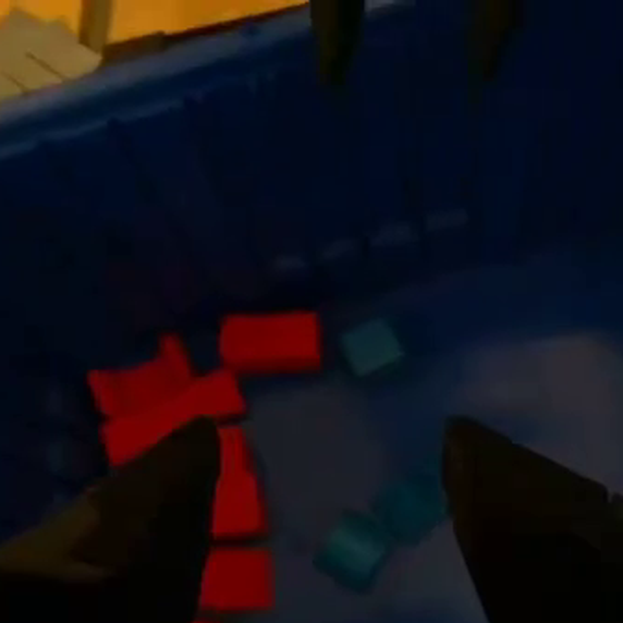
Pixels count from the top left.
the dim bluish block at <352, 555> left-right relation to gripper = right
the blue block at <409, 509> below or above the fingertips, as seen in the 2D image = below
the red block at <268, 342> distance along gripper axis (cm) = 22.9
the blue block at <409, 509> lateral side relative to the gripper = right
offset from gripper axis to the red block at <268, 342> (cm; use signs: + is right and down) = (-1.7, 6.6)
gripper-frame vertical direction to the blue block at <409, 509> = down
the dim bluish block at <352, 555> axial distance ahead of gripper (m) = 0.167
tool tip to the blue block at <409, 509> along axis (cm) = 18.6
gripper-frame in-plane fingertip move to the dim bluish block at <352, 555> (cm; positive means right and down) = (2.8, 16.5)
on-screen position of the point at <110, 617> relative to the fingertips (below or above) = below
